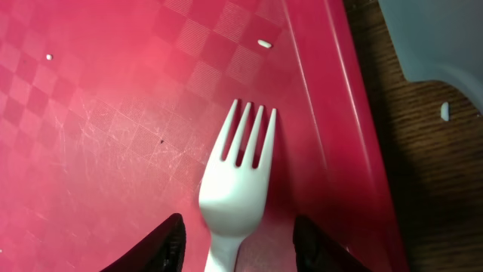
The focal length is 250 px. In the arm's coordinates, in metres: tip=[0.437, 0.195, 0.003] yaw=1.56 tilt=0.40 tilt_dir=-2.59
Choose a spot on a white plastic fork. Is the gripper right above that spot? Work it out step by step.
White plastic fork: pixel (238, 174)
Where the gripper would land: (238, 225)
Error right in the image: about 0.001 m
Error up in the image: about 0.021 m
Image right, in the arm's axes = (cos(yaw), sin(yaw)) = (cos(1.56), sin(1.56)) = (0.011, 1.000)
Image up, in the arm's axes = (-sin(yaw), cos(yaw)) = (-1.000, 0.011)
Move = error right * image right + error up * image up = 0.001 * (0.011, 1.000) + 0.021 * (-1.000, 0.011) = (-0.021, 0.001) m
New position = tip + move = (0.437, 0.195) + (-0.021, 0.001) = (0.416, 0.196) m
Length of the move = sqrt((-0.021)^2 + 0.001^2) = 0.021 m
Lined up (within 0.02 m)? 0.021 >= 0.02, so no
